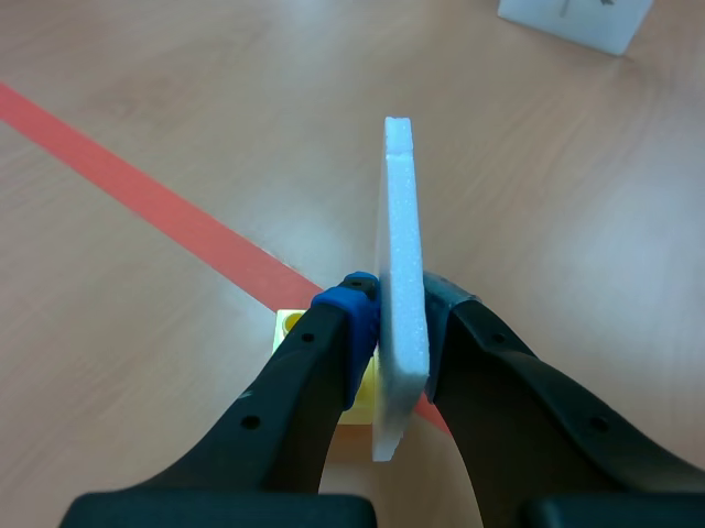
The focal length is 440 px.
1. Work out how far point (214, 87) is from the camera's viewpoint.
25.3 cm
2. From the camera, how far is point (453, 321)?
9.8 cm
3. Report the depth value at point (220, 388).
15.3 cm
